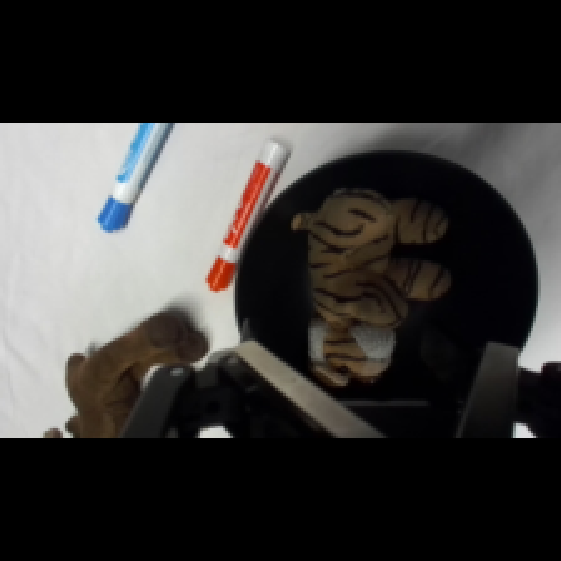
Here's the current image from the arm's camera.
From the camera's point of view, is the black bowl near column 502, row 239 more than 300 millimeters away?
Answer:
no
From the camera's point of view, is the surface at column 108, row 404 more than 500 millimeters away?
Answer:
no
From the camera's point of view, is the surface at column 291, row 284 more than 400 millimeters away?
Answer:
no
From the camera's point of view, is the surface at column 299, row 144 more than 100 millimeters away?
Answer:
yes
From the camera's point of view, is the surface at column 86, row 156 more than 200 millimeters away?
Answer:
yes
